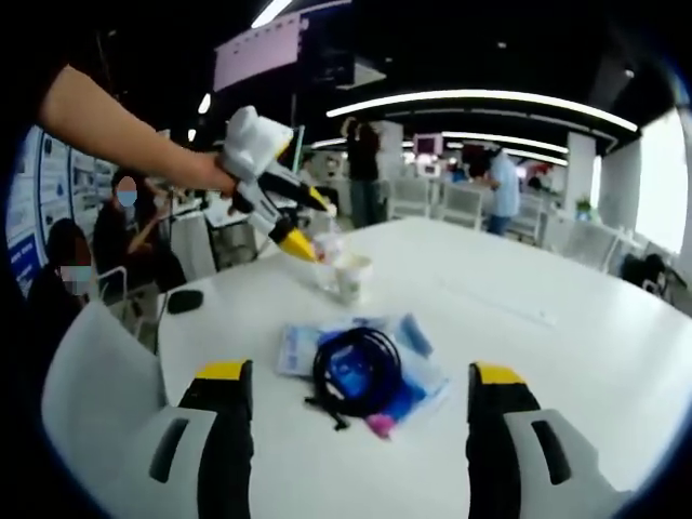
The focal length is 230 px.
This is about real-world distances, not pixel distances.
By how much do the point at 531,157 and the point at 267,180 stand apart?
19.549 ft

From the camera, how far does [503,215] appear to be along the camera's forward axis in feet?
6.885

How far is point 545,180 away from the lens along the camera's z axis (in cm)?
367.5

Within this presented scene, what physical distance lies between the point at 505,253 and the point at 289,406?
0.803 m

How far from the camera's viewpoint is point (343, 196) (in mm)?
4523

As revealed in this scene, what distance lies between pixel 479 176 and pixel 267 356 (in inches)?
104.52

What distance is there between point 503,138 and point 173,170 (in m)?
5.996

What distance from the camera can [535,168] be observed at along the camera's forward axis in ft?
12.309

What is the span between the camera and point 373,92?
12.033 feet

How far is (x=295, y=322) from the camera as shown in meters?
0.387

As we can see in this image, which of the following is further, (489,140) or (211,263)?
(489,140)

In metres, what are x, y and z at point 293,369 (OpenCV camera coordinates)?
(-0.083, 0.141, 0.274)

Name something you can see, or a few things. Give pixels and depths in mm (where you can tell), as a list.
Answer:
- white chair (97,378)
- cable coil (351,368)
- cup (350,277): 406 mm

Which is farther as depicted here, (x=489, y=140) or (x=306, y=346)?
(x=489, y=140)

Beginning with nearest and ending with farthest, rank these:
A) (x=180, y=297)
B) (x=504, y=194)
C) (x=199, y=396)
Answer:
(x=199, y=396), (x=180, y=297), (x=504, y=194)

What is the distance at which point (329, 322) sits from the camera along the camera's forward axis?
0.385m

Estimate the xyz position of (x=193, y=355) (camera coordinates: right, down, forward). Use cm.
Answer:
(-26.8, 15.1, 28.5)

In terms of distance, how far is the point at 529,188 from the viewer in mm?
4003
